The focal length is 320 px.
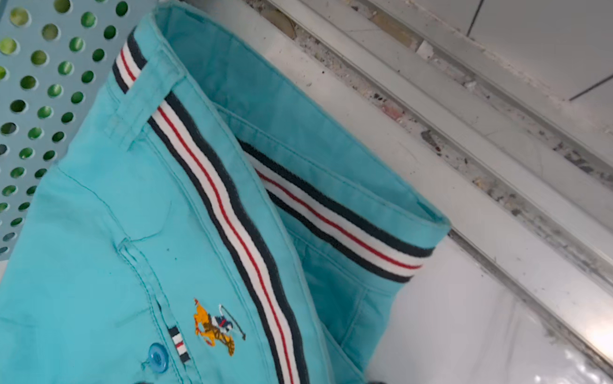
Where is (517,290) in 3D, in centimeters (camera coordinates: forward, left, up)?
(15.0, -9.1, -4.1)

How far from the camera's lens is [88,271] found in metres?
0.168

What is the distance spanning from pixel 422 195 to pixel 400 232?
0.107ft

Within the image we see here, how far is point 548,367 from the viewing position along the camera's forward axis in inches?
5.64

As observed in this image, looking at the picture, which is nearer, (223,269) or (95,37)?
(223,269)

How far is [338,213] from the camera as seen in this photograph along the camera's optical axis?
14.9cm

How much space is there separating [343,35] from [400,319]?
0.144 m

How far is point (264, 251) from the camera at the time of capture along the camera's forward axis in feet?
0.378

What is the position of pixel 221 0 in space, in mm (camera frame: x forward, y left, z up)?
(203, 55, 112)

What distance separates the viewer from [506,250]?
15.3cm

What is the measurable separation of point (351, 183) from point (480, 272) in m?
0.069

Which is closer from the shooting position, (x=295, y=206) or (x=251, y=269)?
(x=251, y=269)

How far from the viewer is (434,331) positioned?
15.6 centimetres

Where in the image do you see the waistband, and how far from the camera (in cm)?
[225,211], 12.1 cm

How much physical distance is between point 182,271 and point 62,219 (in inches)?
3.52

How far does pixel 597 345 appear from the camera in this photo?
0.143 metres

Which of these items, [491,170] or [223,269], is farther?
[491,170]

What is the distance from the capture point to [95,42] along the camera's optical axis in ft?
0.585
